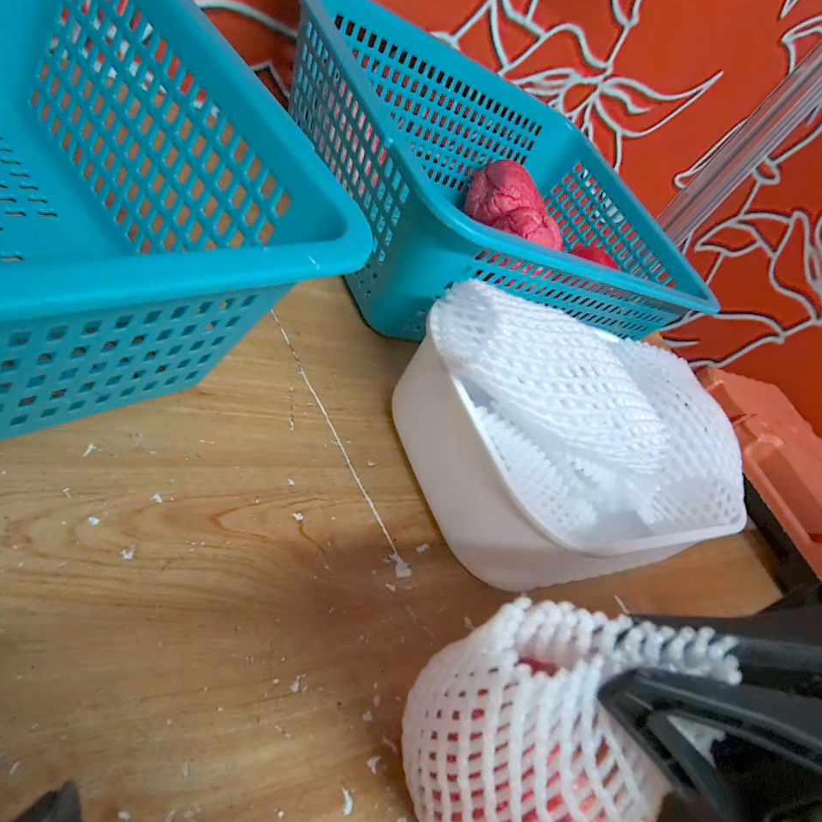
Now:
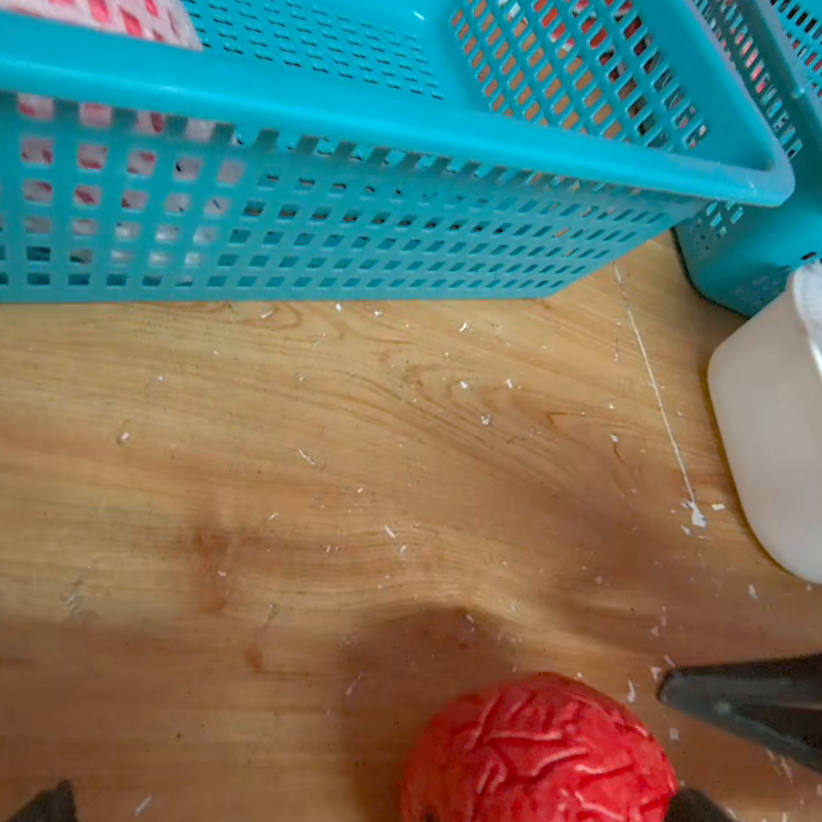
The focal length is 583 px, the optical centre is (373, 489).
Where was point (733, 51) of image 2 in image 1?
[340, 104]
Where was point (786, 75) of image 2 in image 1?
[379, 127]
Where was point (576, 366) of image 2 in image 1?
[243, 451]
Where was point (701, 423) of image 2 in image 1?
[394, 466]
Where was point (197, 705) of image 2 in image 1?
out of view
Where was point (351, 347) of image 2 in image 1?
out of view
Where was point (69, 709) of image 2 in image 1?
out of view
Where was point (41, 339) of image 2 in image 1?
out of view
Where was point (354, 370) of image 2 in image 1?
out of view
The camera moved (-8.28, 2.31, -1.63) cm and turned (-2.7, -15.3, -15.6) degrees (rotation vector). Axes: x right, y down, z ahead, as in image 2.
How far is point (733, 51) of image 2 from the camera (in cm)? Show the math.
In image 1: (340, 104)
Lens distortion: small, but non-square pixels can throw off triangulation
Depth by eye ≈ 35.1 cm
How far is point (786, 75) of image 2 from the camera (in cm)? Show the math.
In image 1: (379, 127)
Lens distortion: small, but non-square pixels can throw off triangulation
Depth by eye ≈ 30.3 cm
